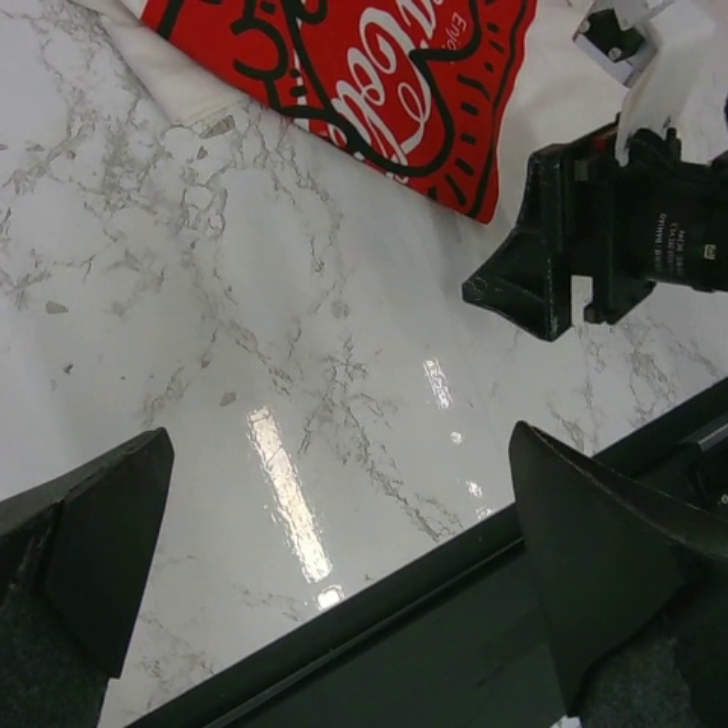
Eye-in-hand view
- required lateral move for the shirt at <404, 91>: right
- end effector to the shirt at <404, 91> axial: 0.319 m
